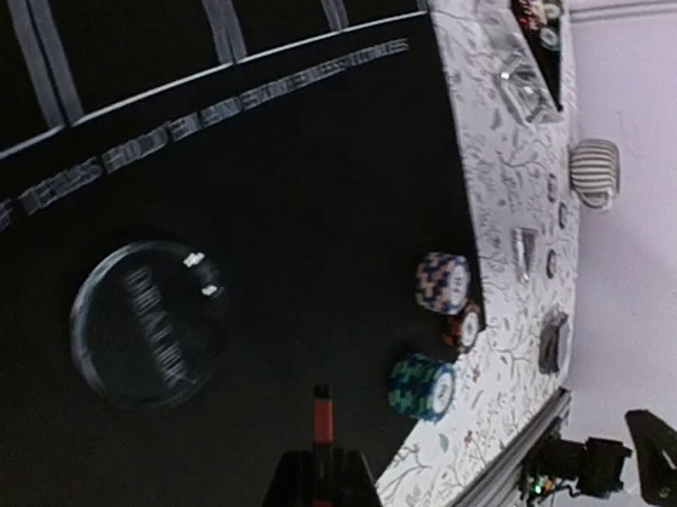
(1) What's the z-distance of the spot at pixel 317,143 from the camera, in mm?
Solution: 227mm.
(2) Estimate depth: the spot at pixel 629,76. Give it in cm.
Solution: 76.2cm.
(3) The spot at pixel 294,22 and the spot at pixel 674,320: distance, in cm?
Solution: 83.8cm.
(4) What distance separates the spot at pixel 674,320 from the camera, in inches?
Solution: 28.4in.
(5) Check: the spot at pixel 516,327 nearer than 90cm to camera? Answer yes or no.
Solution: Yes.
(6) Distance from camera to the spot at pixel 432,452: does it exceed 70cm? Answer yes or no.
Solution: No.
